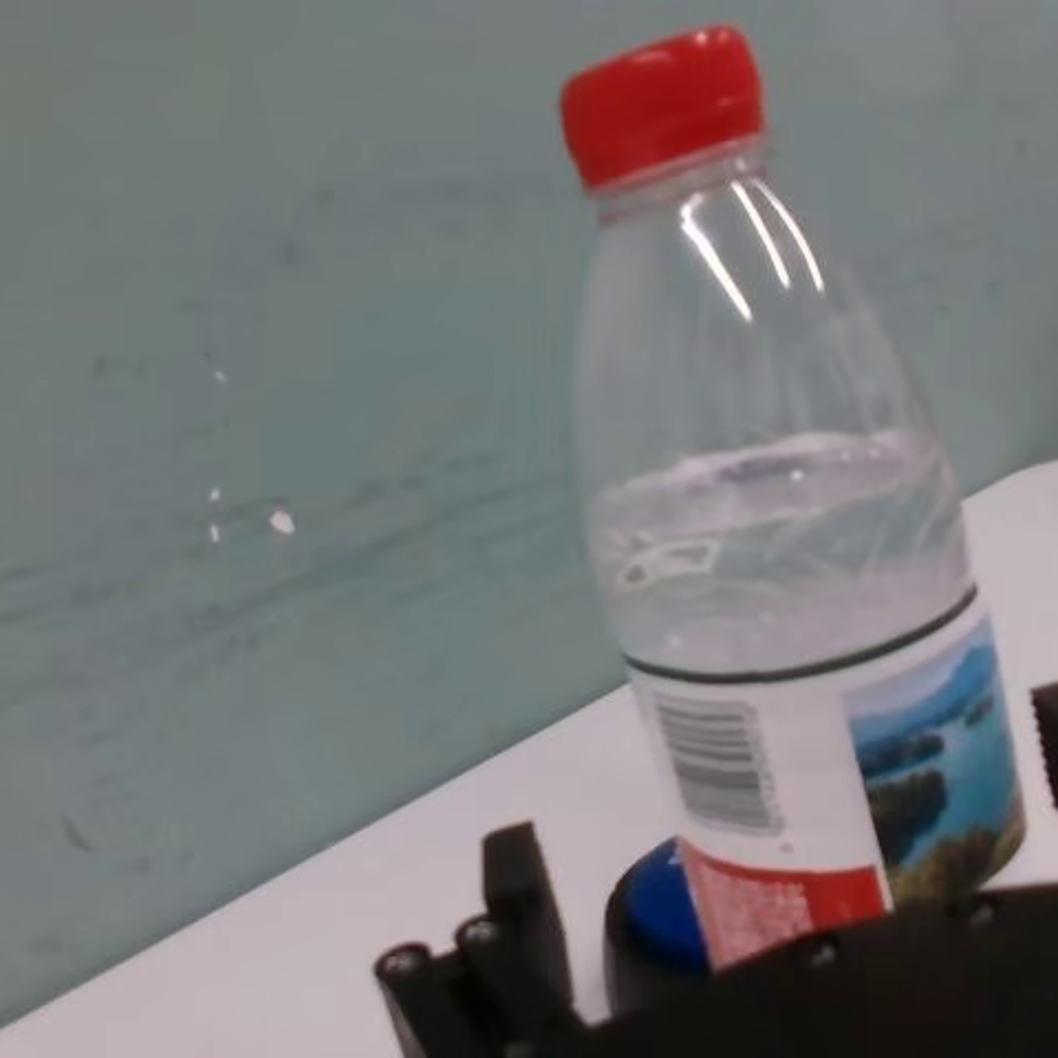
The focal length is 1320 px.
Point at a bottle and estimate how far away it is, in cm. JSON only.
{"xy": [776, 538], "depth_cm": 21.0}
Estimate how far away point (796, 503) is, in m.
0.209
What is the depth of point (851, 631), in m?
0.210
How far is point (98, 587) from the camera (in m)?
0.451
